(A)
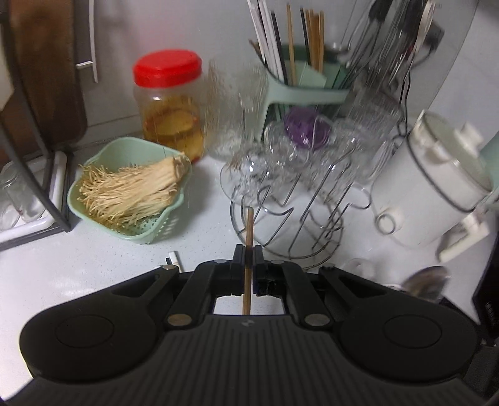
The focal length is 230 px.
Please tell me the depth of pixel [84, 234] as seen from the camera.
10.3 inches
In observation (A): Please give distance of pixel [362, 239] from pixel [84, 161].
19.1 inches
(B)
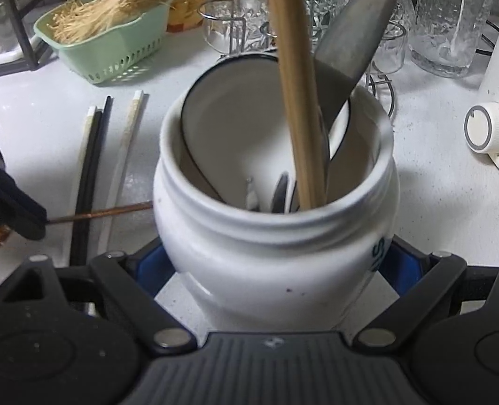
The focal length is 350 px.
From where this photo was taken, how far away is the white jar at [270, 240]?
3.0 inches
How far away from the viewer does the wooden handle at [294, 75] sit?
2.4 inches
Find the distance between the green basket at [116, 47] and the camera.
11.2 inches
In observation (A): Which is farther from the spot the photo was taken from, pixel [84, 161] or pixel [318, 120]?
pixel [84, 161]
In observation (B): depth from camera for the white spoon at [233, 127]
3.8 inches
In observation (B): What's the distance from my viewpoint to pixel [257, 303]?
3.4 inches
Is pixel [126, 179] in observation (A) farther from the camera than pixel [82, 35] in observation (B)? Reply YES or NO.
NO
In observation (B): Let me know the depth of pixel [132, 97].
11.9 inches
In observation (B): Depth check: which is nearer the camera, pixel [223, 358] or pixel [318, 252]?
pixel [223, 358]
